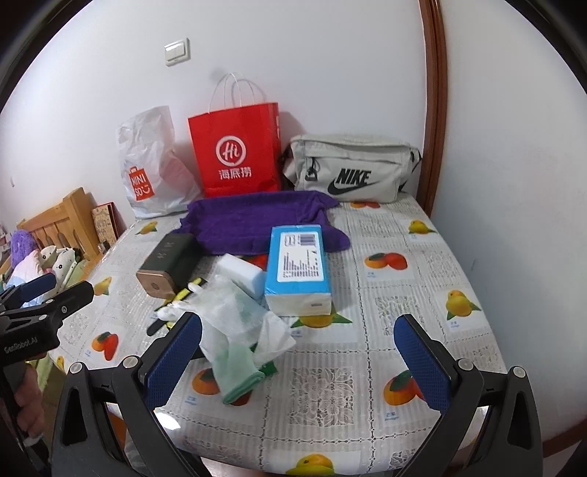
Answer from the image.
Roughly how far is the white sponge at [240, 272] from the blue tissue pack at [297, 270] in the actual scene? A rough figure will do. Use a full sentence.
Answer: As the crow flies, the white sponge at [240, 272] to the blue tissue pack at [297, 270] is 90 millimetres.
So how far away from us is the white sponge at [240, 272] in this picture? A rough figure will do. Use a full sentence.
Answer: The white sponge at [240, 272] has a depth from the camera of 340 millimetres.
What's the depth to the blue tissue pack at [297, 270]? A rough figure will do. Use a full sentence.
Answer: Along the camera's viewing axis, the blue tissue pack at [297, 270] is 322 millimetres out.
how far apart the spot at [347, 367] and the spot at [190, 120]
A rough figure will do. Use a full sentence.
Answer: A straight line from the spot at [347, 367] to the spot at [190, 120] would be 658 millimetres long.
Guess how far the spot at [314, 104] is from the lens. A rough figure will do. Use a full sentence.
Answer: The spot at [314, 104] has a depth from the camera of 575 millimetres.
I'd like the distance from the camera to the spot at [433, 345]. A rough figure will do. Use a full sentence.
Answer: The camera is separated from the spot at [433, 345] by 74 millimetres.
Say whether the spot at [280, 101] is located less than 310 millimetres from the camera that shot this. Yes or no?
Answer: no
